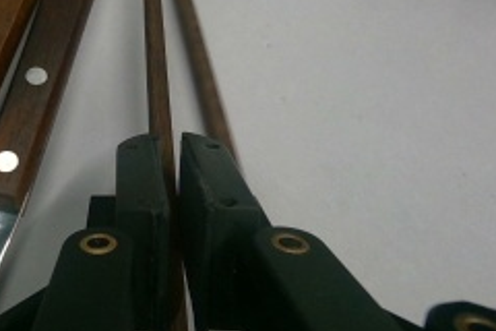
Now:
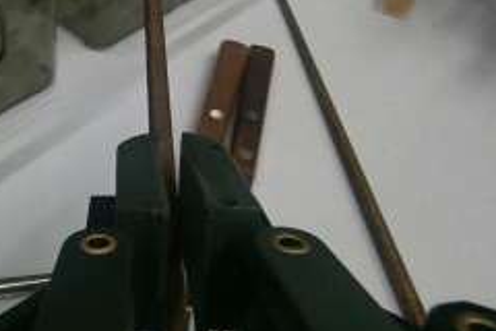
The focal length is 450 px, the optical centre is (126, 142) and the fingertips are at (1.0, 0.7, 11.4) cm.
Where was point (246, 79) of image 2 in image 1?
[40, 5]
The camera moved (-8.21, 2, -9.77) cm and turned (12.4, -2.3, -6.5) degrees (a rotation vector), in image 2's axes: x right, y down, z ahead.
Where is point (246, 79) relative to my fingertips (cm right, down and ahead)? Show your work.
Match in image 1: (40, 5)
Lens distortion: small
Corrected for the turn = (40, 5) rotated by (-12.4, 2.3, 6.5) degrees = (72, 99)
Parallax in x = 72 − 246 = -174 px
Pixels from centre = 72 − 126 = -54 px
Depth = (focal length × move right − pixels from centre × move ahead) ÷ parallax = (450 × (-8.21) − (-54) × (-9.77)) ÷ (-174) = (-3694.5 − 527.58) ÷ (-174) = -4222.08 ÷ (-174) = 24.3 cm
Right of the camera = (x − centre x) × depth ÷ focal length = (246 − 126) × 24.3 ÷ 450 = 6.5 cm
Down from the camera = (y − centre y) × depth ÷ focal length = (79 − 142) × 24.3 ÷ 450 = -3.4 cm
From the fingertips = (right, down, depth) − fingertips = (6.5, -3.4, 24.3) − (1.0, 0.7, 11.4) = (5.5, -4.1, 12.9) cm
Between the fingers? no
